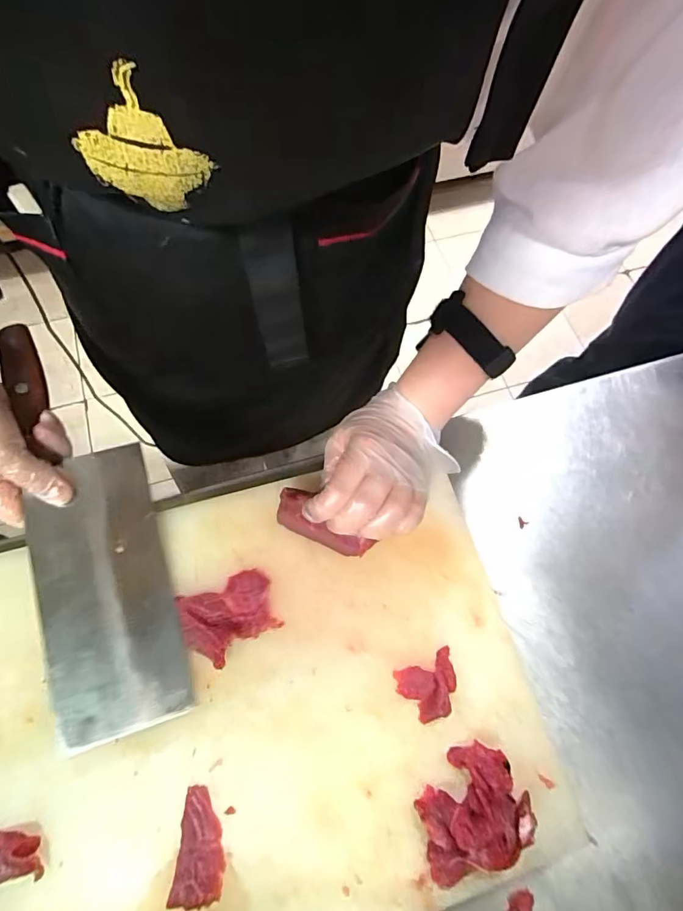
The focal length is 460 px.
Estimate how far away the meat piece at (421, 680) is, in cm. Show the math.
Endpoints: (397, 692), (452, 664)
True size ≈ 4.4 cm
Size in pixels = √((452 - 397)² + (692 - 664)²) = 62 px
Depth = focal length × true size / size in pixels = 460 × 4.4 / 62 = 32.6 cm
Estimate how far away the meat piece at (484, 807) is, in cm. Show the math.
Endpoints: (454, 746), (490, 873)
True size ≈ 8.5 cm
Size in pixels = √((490 - 454)² + (873 - 746)²) = 132 px
Depth = focal length × true size / size in pixels = 460 × 8.5 / 132 = 29.6 cm
